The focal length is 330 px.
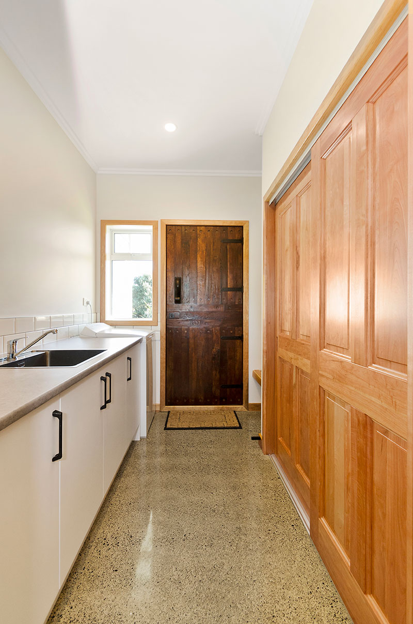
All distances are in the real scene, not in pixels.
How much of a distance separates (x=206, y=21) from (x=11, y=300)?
1.91 m

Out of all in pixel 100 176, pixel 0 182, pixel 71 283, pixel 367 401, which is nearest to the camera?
pixel 367 401

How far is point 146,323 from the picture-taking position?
12.1 feet

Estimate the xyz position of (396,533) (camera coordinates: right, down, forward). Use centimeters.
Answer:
(53, 62, 93)

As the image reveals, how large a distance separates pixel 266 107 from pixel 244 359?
2415mm

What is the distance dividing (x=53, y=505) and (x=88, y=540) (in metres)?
0.71

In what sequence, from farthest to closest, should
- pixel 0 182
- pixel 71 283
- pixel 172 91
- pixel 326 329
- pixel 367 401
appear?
pixel 71 283 → pixel 172 91 → pixel 0 182 → pixel 326 329 → pixel 367 401

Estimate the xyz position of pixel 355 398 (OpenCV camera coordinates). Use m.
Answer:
(0.53, 0.31, 1.18)

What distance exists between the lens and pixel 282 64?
2.03 meters

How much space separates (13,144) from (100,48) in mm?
760

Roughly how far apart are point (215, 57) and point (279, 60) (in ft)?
1.29

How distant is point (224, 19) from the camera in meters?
1.72

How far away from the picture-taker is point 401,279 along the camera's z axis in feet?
3.01

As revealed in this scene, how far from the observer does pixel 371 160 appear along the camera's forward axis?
107 centimetres

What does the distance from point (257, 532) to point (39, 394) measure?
1.36 metres

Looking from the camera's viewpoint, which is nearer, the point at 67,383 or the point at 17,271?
the point at 67,383

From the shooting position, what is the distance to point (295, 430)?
2.04 m

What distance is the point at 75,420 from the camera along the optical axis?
1.33 metres

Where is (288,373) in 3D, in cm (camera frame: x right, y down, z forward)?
(55, 41, 222)

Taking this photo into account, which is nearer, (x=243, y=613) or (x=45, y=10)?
(x=243, y=613)

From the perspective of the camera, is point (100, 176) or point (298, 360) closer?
point (298, 360)

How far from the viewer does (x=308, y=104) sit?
1.65 m

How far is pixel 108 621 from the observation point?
121 cm
